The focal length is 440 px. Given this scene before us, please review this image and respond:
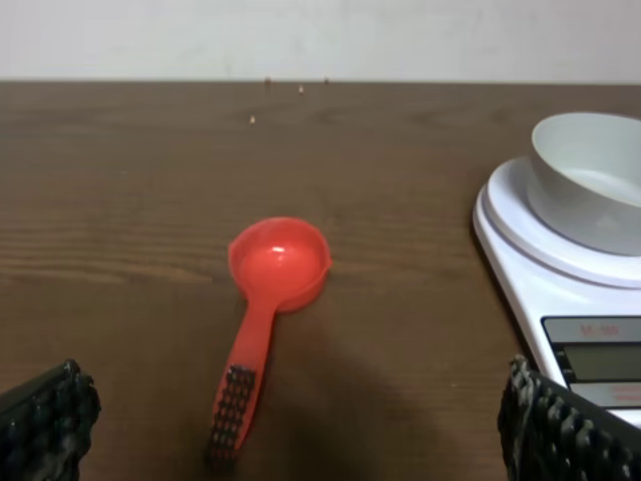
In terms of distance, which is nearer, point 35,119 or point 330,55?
point 35,119

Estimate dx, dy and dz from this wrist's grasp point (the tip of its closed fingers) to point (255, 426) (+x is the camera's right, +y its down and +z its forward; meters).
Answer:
(-0.029, 0.063, 0.128)

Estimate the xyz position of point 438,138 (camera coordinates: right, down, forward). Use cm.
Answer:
(12.3, -10.7, 46.1)

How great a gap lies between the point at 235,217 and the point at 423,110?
280 millimetres

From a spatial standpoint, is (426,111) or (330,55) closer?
(426,111)

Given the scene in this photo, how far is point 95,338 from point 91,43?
42.2 centimetres

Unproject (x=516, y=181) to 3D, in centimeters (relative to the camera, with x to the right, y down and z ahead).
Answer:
(14.6, -4.5, 33.1)

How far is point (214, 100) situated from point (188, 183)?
6.66 inches

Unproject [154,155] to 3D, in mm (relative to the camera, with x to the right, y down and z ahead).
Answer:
(-162, -82, 413)

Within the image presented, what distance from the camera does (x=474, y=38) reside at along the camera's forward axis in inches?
21.39

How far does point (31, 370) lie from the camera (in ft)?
0.78

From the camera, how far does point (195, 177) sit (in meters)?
0.39

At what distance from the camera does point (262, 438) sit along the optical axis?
21.9cm

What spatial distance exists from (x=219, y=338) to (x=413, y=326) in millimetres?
121

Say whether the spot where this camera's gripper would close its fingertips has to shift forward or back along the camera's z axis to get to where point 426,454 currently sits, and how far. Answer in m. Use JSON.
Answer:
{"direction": "forward", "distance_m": 0.123}

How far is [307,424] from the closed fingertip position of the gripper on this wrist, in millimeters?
145

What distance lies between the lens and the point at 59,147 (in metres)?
0.42

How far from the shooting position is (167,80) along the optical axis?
0.54 metres

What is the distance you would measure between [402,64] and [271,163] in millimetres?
261

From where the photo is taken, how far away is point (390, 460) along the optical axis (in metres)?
0.21

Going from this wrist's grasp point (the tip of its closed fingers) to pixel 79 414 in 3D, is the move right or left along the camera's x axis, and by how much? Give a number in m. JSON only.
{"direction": "left", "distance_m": 0.048}

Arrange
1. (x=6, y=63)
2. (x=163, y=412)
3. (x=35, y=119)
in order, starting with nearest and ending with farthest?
(x=163, y=412)
(x=35, y=119)
(x=6, y=63)

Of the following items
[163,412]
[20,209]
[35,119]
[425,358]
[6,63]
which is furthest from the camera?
[6,63]

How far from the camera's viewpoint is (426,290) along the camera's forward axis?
0.30 meters

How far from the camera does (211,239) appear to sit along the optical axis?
32.7 centimetres

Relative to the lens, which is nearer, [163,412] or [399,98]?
[163,412]

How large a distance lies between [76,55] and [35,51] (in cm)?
5.0
